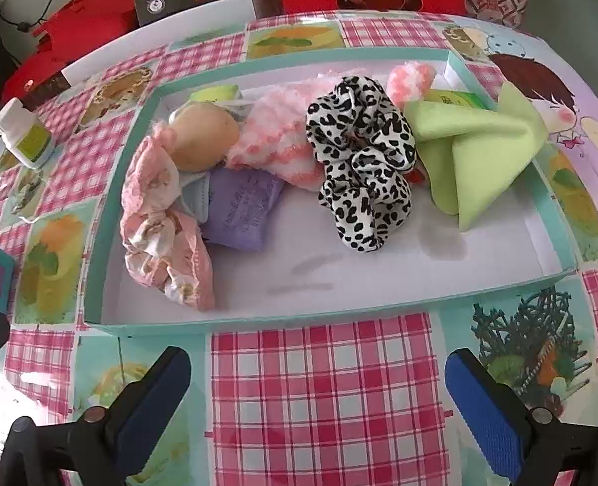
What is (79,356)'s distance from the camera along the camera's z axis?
17.1 centimetres

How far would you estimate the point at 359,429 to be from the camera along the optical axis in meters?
0.13

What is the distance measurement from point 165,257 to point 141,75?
0.34m

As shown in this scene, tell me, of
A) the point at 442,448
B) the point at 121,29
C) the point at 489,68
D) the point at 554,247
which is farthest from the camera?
the point at 121,29

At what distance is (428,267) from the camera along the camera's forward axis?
16.4cm

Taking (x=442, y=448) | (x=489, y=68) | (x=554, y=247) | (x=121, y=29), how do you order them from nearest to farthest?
(x=442, y=448) < (x=554, y=247) < (x=489, y=68) < (x=121, y=29)

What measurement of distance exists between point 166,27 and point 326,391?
0.56 meters

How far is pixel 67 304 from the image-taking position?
194 millimetres

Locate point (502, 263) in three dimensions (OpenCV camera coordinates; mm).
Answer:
(124, 11, 157)

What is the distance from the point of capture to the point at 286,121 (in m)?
0.19

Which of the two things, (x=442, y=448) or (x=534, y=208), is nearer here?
(x=442, y=448)

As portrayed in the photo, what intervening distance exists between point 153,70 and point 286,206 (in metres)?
0.32

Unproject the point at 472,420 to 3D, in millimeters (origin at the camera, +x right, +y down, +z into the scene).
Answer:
(54, 56, 74)

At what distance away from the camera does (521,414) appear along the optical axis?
5.7 centimetres

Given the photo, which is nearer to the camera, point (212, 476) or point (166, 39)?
point (212, 476)

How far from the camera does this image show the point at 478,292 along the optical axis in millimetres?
129

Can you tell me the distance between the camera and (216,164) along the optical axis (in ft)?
0.61

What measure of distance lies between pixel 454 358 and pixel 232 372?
115 mm

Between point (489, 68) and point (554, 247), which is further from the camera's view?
point (489, 68)

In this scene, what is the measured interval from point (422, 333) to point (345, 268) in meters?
0.06

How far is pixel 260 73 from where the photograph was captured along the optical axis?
0.26m

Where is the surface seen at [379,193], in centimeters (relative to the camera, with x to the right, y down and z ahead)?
(4.0, -2.5, 14.9)

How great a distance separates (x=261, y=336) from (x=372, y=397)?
68mm
